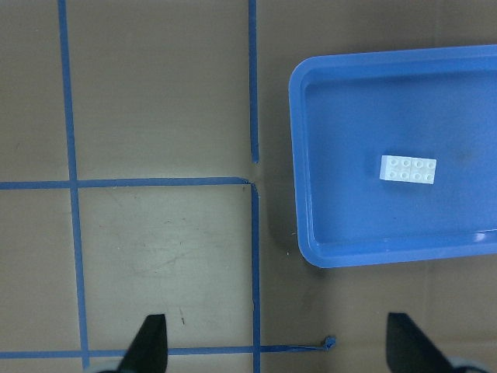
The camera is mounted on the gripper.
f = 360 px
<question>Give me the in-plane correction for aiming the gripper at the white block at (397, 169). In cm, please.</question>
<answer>17.5 cm right, 4.7 cm up</answer>
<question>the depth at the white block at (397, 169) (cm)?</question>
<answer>~46.4 cm</answer>
